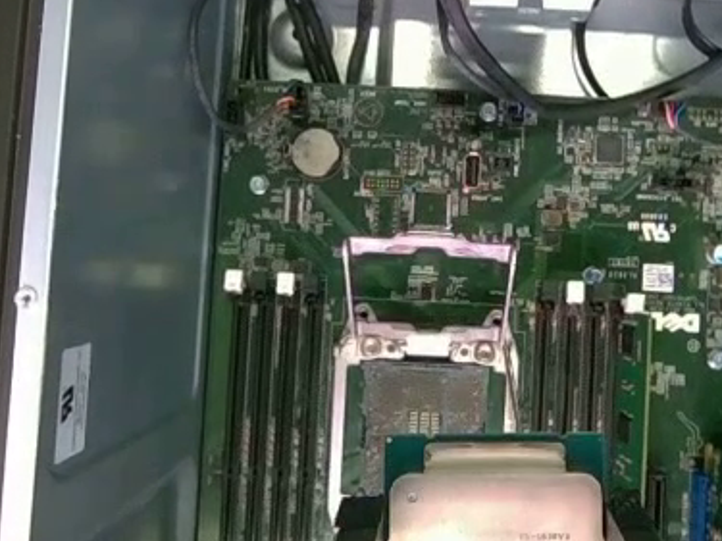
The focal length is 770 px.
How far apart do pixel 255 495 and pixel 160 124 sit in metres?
0.155

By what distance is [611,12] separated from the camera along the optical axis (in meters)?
0.322

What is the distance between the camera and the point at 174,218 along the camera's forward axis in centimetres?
28.4

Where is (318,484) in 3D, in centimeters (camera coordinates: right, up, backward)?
(-1.6, -8.7, -32.3)

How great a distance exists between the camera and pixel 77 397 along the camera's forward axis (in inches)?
8.68

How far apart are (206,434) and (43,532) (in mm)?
123

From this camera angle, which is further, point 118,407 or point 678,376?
point 678,376

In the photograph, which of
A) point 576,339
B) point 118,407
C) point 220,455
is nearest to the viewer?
point 118,407

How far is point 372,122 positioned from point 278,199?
0.167ft

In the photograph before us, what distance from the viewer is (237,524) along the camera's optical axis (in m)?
0.326

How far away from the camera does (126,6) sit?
0.220 m

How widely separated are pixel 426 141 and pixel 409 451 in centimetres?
18.5

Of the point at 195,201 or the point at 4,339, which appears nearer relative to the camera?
the point at 4,339

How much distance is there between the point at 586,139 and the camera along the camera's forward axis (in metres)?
0.310

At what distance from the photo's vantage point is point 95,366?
0.230 metres

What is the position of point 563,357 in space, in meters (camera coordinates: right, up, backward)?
(0.082, -0.035, -0.306)

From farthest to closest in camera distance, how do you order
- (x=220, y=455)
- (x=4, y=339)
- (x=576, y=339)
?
(x=220, y=455) → (x=576, y=339) → (x=4, y=339)

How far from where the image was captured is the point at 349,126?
32.1cm

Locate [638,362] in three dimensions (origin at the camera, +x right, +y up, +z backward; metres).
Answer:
(0.107, -0.036, -0.287)

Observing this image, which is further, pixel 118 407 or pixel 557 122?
pixel 557 122

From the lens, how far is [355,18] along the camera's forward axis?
338 mm

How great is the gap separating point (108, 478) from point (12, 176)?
108 mm

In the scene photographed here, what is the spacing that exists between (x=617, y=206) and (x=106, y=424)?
0.207 m
